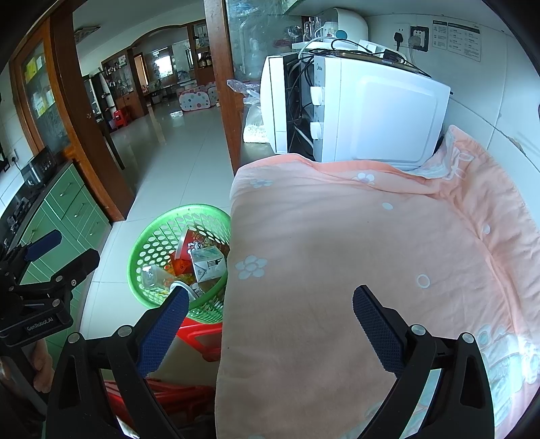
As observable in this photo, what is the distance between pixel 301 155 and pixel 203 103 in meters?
3.352

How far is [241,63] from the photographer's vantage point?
769 mm

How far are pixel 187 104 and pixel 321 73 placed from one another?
141.95 inches

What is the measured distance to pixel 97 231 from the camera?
1161mm

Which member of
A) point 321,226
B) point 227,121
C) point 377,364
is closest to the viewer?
point 377,364

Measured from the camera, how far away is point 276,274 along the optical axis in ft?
0.827

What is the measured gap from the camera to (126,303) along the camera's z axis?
93.3 cm

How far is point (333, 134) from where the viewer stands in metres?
0.294

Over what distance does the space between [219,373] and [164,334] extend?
155 millimetres

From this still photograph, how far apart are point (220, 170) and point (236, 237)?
1.464 m

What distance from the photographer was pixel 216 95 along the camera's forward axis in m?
2.993

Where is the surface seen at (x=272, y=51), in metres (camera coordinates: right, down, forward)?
(0.023, -0.863, 0.748)

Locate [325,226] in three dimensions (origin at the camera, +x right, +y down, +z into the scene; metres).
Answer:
(0.085, 0.000, 0.293)

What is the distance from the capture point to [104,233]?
48.83 inches

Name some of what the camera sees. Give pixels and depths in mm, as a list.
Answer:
- peach cloth [354,253]: 259 mm

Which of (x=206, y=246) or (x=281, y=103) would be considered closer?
(x=281, y=103)

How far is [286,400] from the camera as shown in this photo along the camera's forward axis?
152 millimetres

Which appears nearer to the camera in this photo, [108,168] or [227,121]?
[227,121]
